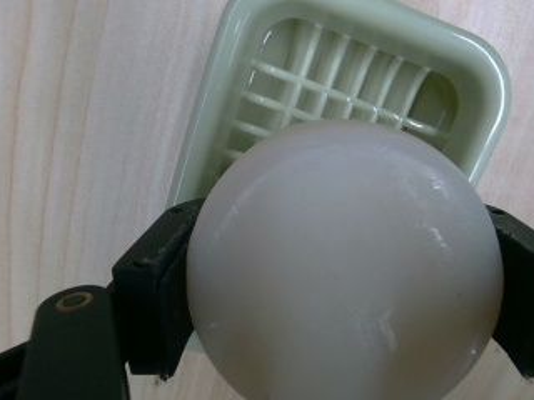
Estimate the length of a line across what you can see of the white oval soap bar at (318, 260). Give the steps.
True size: about 6.3 cm
Edge pixels: (189, 260), (499, 260)
Size in pixels = 499 - 189 = 310 px
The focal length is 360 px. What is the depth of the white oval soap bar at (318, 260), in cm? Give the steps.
Depth = focal length * true size / size in pixels = 360 * 6.3 / 310 = 7.3 cm
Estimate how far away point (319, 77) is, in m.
0.118
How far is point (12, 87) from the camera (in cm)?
13.2
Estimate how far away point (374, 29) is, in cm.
10.2
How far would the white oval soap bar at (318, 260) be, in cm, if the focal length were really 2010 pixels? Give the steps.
Depth = focal length * true size / size in pixels = 2010 * 6.3 / 310 = 40.8 cm
